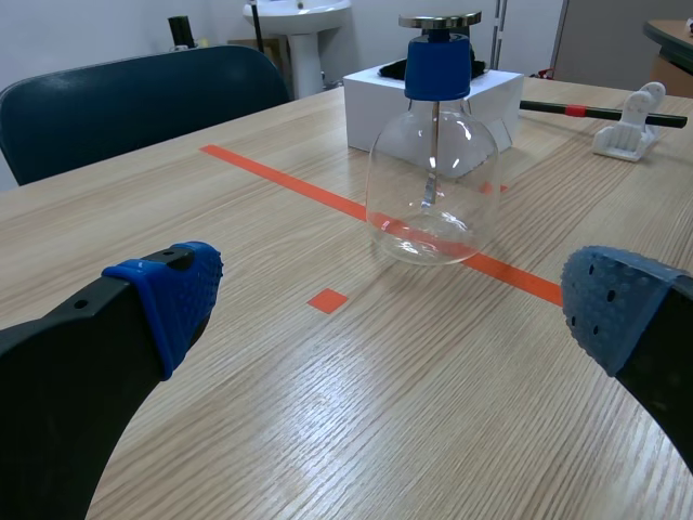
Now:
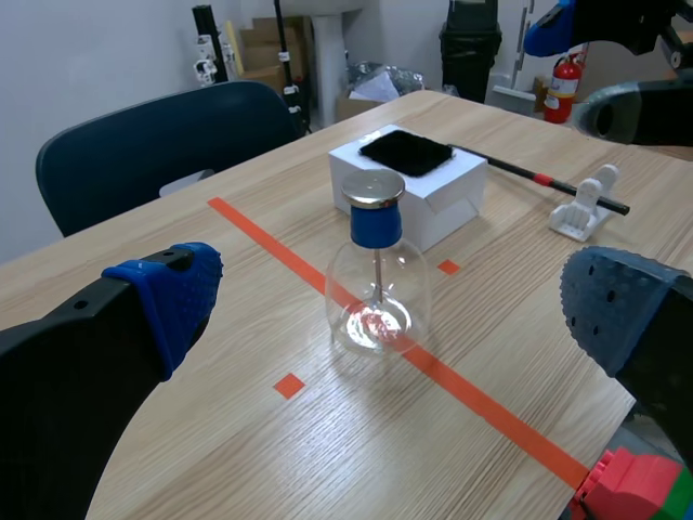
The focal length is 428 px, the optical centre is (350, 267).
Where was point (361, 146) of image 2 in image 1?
[380, 68]
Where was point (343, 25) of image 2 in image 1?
[319, 45]
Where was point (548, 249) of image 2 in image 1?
[600, 169]
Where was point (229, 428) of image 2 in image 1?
[253, 349]
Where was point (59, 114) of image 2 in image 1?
hidden
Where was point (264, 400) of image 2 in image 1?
[298, 317]
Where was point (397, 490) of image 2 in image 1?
[504, 402]
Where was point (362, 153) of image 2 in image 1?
[382, 74]
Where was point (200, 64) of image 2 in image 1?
hidden
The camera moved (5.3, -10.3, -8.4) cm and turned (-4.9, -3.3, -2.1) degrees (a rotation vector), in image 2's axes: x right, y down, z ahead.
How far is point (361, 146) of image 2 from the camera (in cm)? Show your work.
Same point in image 1: (380, 68)
Lens distortion: small
With the camera's turn undone = (380, 68) rotated by (4.9, 3.3, 2.1) degrees = (415, 22)
Disparity in y = 22 − 146 = -124 px
Pixels from centre = 22 − 267 = -245 px
Depth = (focal length × move down − pixels from centre × move ahead) ÷ disparity = (428 × (-10.3) − (-245) × (-8.4)) ÷ (-124) = (-4408.4 − 2058) ÷ (-124) = -6466.4 ÷ (-124) = 52.1 cm
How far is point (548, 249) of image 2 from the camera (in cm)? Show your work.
Same point in image 1: (600, 169)
Lens distortion: small
With the camera's turn undone = (600, 169) rotated by (4.9, 3.3, 2.1) degrees = (645, 136)
Disparity in y = 136 − 249 = -113 px
Pixels from centre = 136 − 267 = -131 px
Depth = (focal length × move down − pixels from centre × move ahead) ÷ disparity = (428 × (-10.3) − (-131) × (-8.4)) ÷ (-113) = (-4408.4 − 1100.4) ÷ (-113) = -5508.8 ÷ (-113) = 48.8 cm
